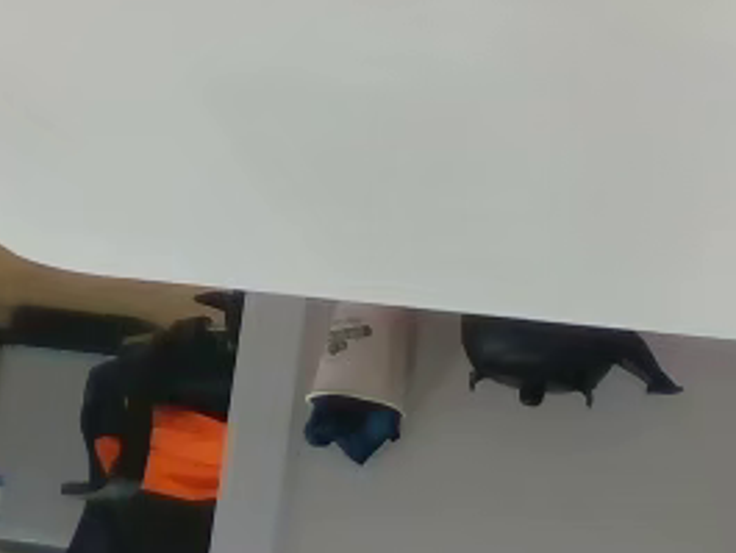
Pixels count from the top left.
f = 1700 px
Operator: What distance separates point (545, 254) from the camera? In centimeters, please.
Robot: 60.2 cm
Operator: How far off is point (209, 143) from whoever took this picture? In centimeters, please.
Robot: 52.2 cm
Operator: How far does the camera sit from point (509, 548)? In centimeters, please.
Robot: 161.0 cm
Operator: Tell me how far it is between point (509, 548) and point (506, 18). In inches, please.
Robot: 49.6 in
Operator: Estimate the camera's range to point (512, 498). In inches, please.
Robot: 63.7 in
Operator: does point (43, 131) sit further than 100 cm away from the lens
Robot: no
